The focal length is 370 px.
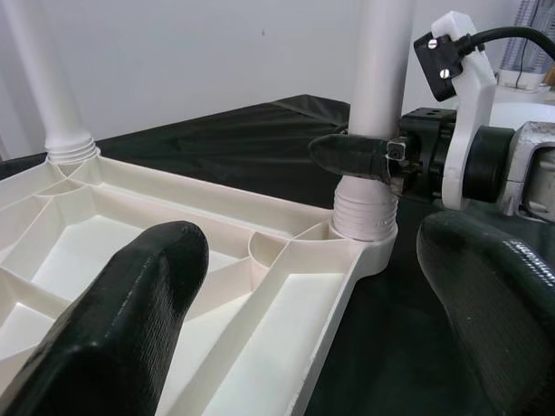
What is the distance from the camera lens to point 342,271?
28.8cm

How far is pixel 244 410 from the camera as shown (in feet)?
0.641

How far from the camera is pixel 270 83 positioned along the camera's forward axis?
811mm

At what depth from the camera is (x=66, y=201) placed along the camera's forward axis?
1.199 feet

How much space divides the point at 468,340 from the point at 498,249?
21 mm

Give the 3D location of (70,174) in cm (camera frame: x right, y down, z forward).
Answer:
(-22.5, -3.6, 40.1)

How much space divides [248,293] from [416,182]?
14.6 centimetres

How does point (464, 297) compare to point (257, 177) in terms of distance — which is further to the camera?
point (257, 177)

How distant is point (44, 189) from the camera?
37.2 centimetres

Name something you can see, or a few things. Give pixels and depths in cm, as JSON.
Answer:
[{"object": "leg", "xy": [379, 74], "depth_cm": 25.5}]

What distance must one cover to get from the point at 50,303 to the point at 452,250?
28.0 cm

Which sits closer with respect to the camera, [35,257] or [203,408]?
[203,408]

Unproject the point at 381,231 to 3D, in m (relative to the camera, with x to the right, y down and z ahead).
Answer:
(0.084, 0.019, 0.298)

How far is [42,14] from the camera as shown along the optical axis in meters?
0.338

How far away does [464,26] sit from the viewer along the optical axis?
0.213 metres

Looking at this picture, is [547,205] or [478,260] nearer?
[478,260]

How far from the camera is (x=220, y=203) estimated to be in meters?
0.367

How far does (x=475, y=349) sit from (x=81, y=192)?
386 millimetres
